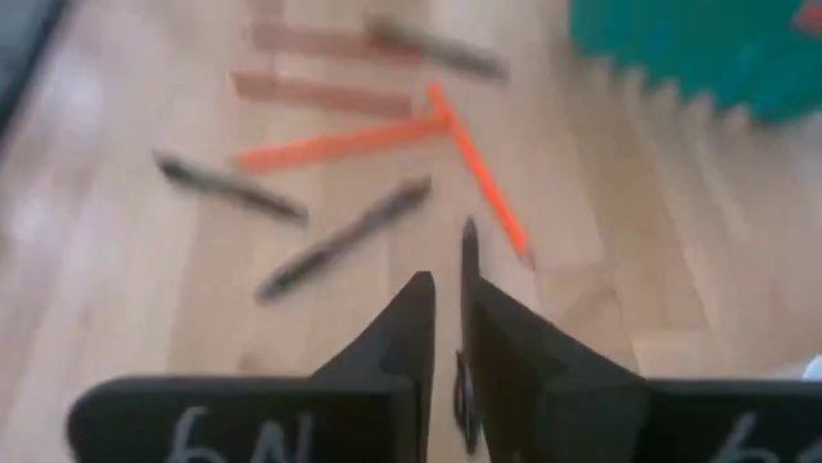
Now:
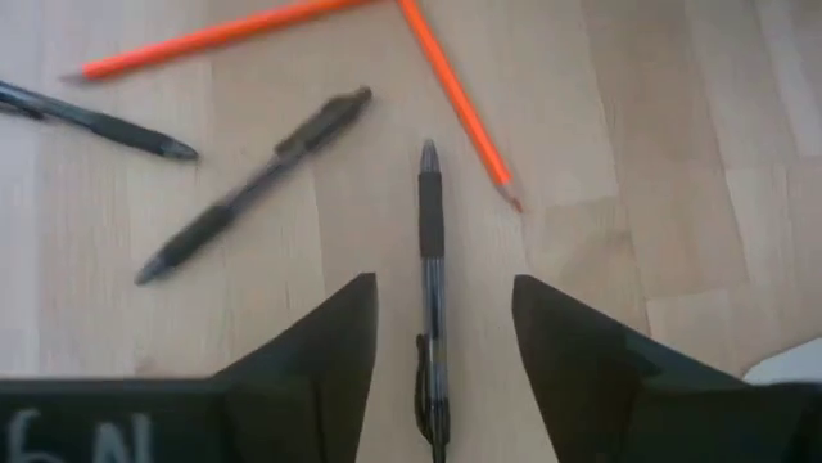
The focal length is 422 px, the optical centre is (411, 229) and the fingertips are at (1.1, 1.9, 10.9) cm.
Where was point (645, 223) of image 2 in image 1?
[626, 283]
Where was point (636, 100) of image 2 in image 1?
[614, 199]
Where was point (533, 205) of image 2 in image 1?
[543, 266]
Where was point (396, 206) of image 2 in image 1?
[444, 259]
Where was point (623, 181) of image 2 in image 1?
[608, 253]
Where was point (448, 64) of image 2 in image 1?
[485, 172]
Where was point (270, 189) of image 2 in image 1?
[355, 243]
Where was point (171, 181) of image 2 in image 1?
[287, 236]
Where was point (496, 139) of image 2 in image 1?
[517, 220]
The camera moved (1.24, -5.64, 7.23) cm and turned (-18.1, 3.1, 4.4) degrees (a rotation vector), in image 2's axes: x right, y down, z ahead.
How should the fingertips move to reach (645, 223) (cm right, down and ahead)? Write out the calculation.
Same point in image 1: (626, 283)
Lens distortion: small
Without the rotation = (626, 283) rotated by (18.1, -3.1, -4.4) degrees = (599, 133)
Parallax in y = 133 - 223 = -90 px
Pixels from centre = 133 - 229 = -96 px
Depth = (focal length × move down - pixels from centre × move ahead) / parallax = (422 × (-5.64) - (-96) × 7.23) / (-90) = (-2380.08 - (-694.08)) / (-90) = -1686 / (-90) = 18.7 cm
Right of the camera = (x - centre x) × depth / focal length = (645 - 411) × 18.7 / 422 = 10.4 cm
Down from the camera = (y - centre y) × depth / focal length = (223 - 229) × 18.7 / 422 = -0.3 cm
Offset = (right, down, depth) - fingertips = (10.4, -0.3, 18.7) - (1.1, 1.9, 10.9) = (9.3, -2.2, 7.8) cm
Between the fingers? no
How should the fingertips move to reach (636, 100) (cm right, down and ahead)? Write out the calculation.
Same point in image 1: (614, 199)
Lens distortion: small
Without the rotation = (614, 199) rotated by (18.1, -3.1, -4.4) degrees = (593, 44)
Parallax in y = 44 - 100 = -56 px
Pixels from centre = 44 - 229 = -185 px
Depth = (focal length × move down - pixels from centre × move ahead) / parallax = (422 × (-5.64) - (-185) × 7.23) / (-56) = (-2380.08 - (-1337.55)) / (-56) = -1042.53 / (-56) = 18.6 cm
Right of the camera = (x - centre x) × depth / focal length = (636 - 411) × 18.6 / 422 = 9.9 cm
Down from the camera = (y - centre y) × depth / focal length = (100 - 229) × 18.6 / 422 = -5.7 cm
Offset = (right, down, depth) - fingertips = (9.9, -5.7, 18.6) - (1.1, 1.9, 10.9) = (8.8, -7.6, 7.7) cm
Between the fingers? no
